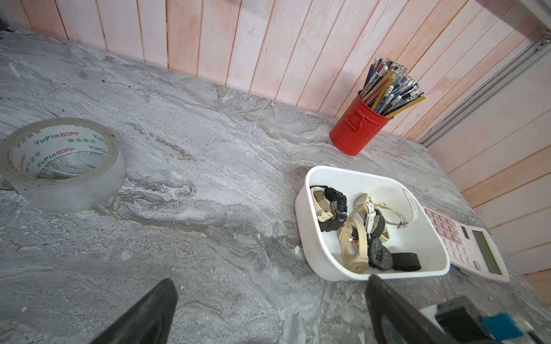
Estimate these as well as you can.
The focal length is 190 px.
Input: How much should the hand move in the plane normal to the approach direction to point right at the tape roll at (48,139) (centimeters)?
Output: 25.8 centimeters to the left, then 2.3 centimeters up
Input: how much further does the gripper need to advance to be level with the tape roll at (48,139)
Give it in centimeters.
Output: 15.7 centimeters
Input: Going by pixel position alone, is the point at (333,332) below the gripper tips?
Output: yes
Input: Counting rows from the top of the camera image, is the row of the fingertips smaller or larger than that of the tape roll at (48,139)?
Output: larger
